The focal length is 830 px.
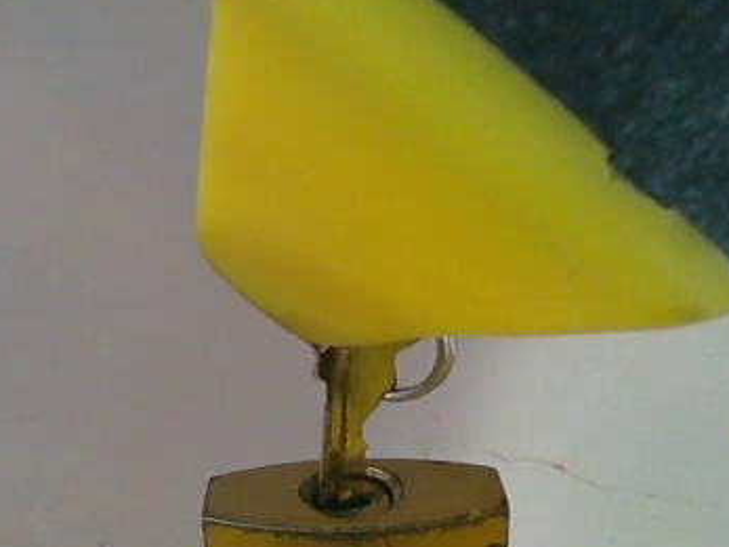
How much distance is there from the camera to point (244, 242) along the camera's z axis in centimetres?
6.3

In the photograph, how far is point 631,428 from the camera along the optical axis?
21.0 cm

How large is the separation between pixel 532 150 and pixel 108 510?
0.770ft

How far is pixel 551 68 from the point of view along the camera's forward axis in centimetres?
4.1

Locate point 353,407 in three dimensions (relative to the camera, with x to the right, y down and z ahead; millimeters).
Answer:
(-1, 14, 84)

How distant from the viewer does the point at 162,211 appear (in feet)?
0.963

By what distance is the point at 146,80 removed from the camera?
0.326m

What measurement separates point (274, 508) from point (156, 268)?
21.2cm

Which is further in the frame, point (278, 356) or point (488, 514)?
point (278, 356)

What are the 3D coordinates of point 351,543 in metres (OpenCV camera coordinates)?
(-0.001, 0.026, 0.078)

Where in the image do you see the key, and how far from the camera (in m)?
(349,417), 0.085 m

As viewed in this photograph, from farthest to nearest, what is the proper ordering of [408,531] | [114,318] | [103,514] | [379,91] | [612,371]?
[114,318], [103,514], [612,371], [408,531], [379,91]

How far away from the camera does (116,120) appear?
0.322m

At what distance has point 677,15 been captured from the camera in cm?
4.0

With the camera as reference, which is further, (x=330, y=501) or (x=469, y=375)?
(x=469, y=375)

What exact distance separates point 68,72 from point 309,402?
7.48 inches

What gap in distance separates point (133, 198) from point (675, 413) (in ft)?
0.646

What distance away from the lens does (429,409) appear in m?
0.229
